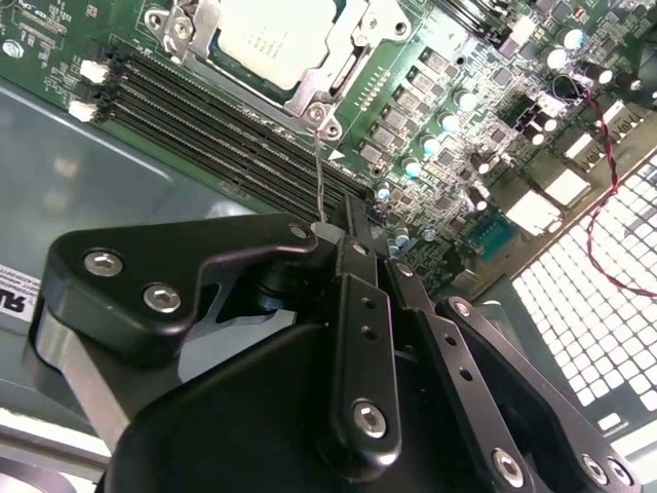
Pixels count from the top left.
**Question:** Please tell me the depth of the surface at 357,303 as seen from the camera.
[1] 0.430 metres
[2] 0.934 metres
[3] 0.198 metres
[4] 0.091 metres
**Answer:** 4

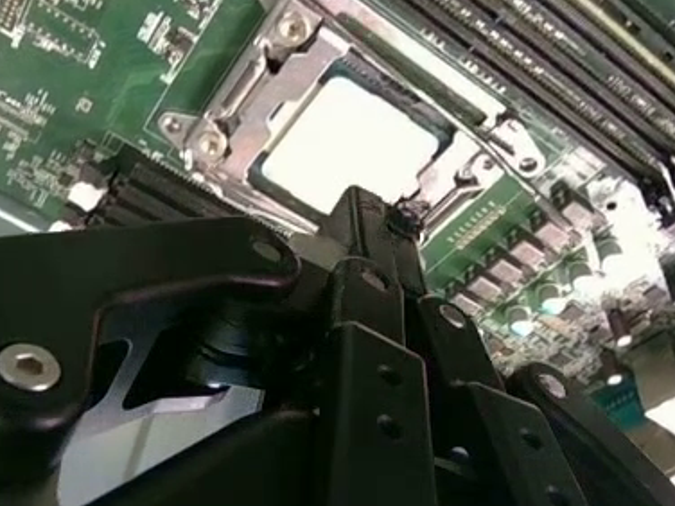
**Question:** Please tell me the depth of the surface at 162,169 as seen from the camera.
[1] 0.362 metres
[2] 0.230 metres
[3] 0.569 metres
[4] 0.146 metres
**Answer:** 2

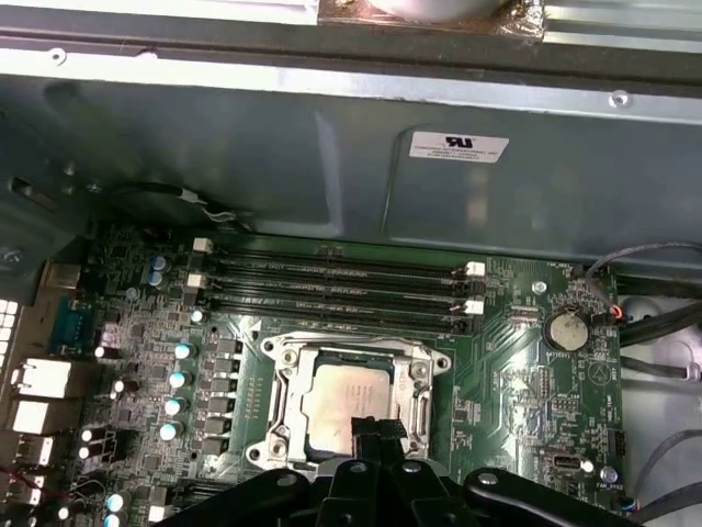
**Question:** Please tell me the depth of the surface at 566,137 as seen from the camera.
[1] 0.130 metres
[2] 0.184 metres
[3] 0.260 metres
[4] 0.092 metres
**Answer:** 1

